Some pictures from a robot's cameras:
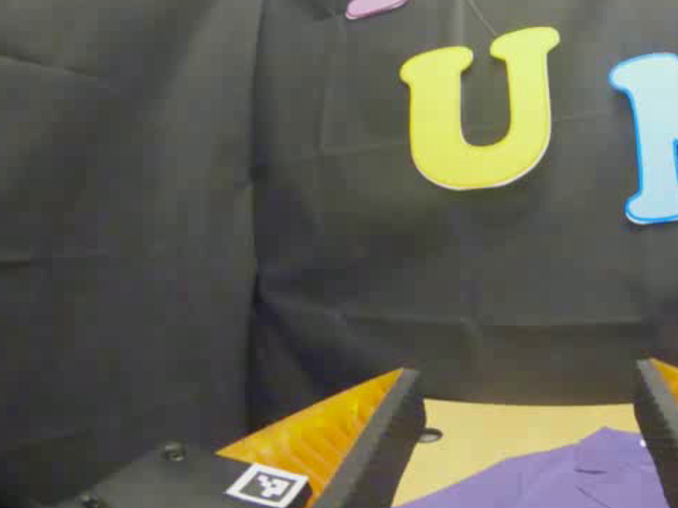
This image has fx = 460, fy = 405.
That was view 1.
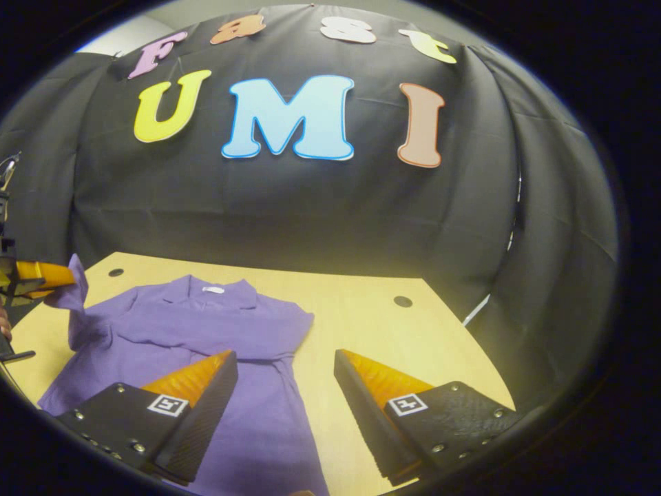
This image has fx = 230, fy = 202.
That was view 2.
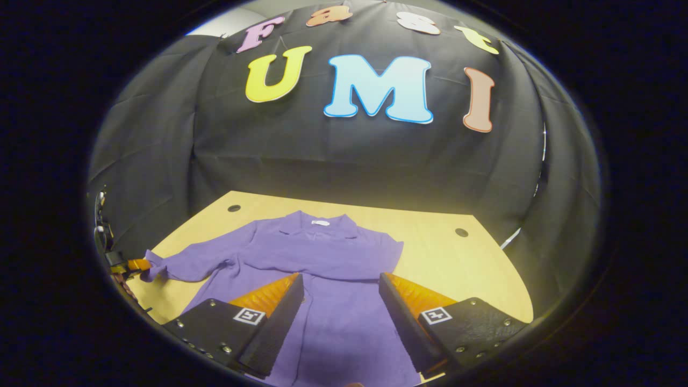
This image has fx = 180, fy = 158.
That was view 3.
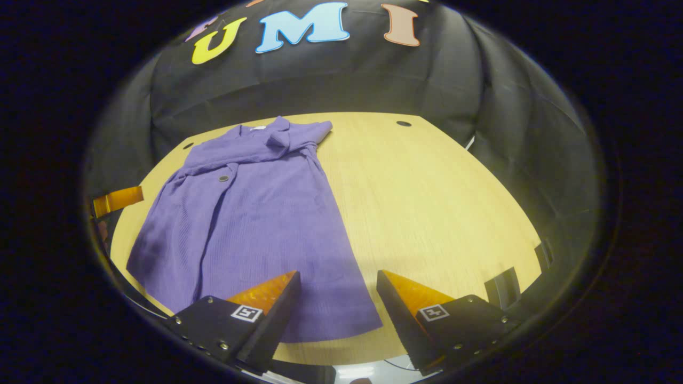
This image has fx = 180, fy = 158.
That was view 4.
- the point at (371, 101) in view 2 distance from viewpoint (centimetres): 47.1
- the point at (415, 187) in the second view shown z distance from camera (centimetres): 58.8
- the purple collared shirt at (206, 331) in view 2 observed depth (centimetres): 32.4
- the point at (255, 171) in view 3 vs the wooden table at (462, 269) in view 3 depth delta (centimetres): 31.7
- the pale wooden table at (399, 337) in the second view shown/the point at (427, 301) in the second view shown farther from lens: point at (427, 301) in the second view shown
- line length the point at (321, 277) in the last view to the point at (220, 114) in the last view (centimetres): 81.9
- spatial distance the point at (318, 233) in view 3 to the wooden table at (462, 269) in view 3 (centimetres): 42.4
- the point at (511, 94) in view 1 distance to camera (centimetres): 79.8
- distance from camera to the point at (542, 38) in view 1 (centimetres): 74.0
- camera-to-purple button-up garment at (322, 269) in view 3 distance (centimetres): 33.7
